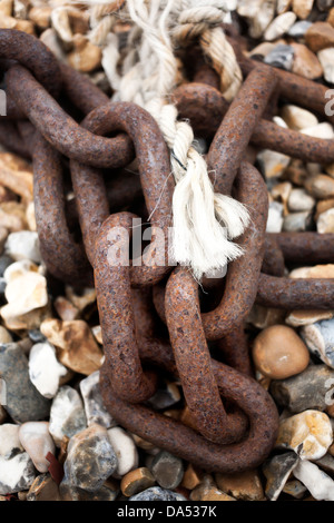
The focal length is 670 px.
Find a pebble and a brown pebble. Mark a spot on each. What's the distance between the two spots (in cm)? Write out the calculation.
Pebble: pixel (89, 459), depth ≈ 41.6 cm
Brown pebble: pixel (280, 353), depth ≈ 44.5 cm
Difference in the image plane ≈ 13.8 cm
Depth difference = 44.5 - 41.6 = 2.9 cm
Total distance = √(difference in the image plane² + depth difference²) = √(13.8² + 2.9²) = 14.1 cm
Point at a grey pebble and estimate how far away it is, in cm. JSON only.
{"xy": [157, 495], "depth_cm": 42.2}
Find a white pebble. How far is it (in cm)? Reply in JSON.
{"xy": [45, 369], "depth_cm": 45.6}
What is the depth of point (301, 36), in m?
0.53
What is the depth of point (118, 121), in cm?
42.6
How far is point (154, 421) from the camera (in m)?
0.42
